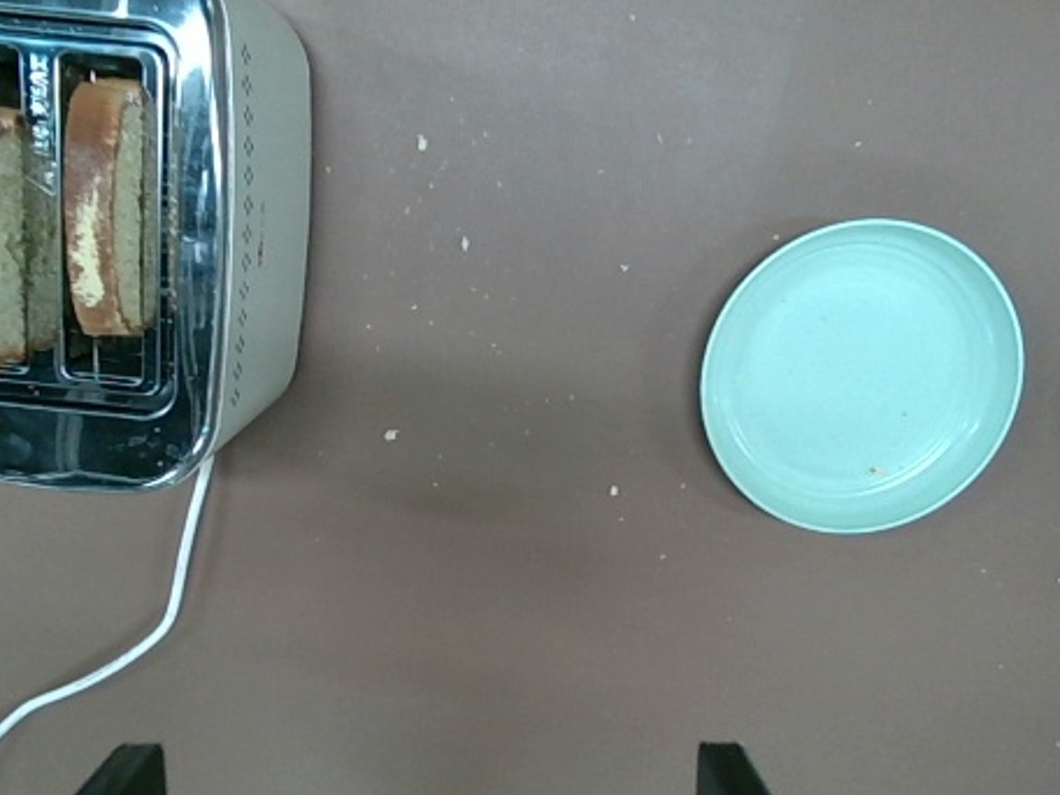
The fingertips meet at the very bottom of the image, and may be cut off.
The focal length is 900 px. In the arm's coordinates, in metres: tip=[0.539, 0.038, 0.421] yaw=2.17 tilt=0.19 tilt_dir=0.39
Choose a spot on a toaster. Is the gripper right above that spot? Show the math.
Toaster: at (5, 3)
Where the gripper would land: (500, 338)
Offset right in the image ≈ -0.191 m
Offset up in the image ≈ 0.174 m
Image right, in the arm's axes = (cos(yaw), sin(yaw)) = (cos(2.17), sin(2.17)) = (-0.564, 0.826)
Image up, in the arm's axes = (-sin(yaw), cos(yaw)) = (-0.826, -0.564)
Move = offset right · image right + offset up · image up = -0.191 · (-0.564, 0.826) + 0.174 · (-0.826, -0.564) = (-0.036, -0.256) m
New position = tip + move = (0.539, 0.038) + (-0.036, -0.256) = (0.503, -0.218) m
Length of the move = √((-0.036)² + (-0.256)²) = 0.259 m
Lined up (within 0.02 m)? 0.259 ≥ 0.02, so no
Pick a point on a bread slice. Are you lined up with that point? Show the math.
Bread slice: at (108, 203)
Where the gripper would land: (500, 338)
Offset right in the image ≈ -0.142 m
Offset up in the image ≈ 0.095 m
Image right, in the arm's axes = (cos(yaw), sin(yaw)) = (cos(2.17), sin(2.17)) = (-0.564, 0.826)
Image up, in the arm's axes = (-sin(yaw), cos(yaw)) = (-0.826, -0.564)
Move = offset right · image right + offset up · image up = -0.142 · (-0.564, 0.826) + 0.095 · (-0.826, -0.564) = (0.002, -0.171) m
New position = tip + move = (0.539, 0.038) + (0.002, -0.171) = (0.541, -0.133) m
Length of the move = √(0.002² + (-0.171)²) = 0.171 m
Lined up (within 0.02 m)? 0.171 ≥ 0.02, so no
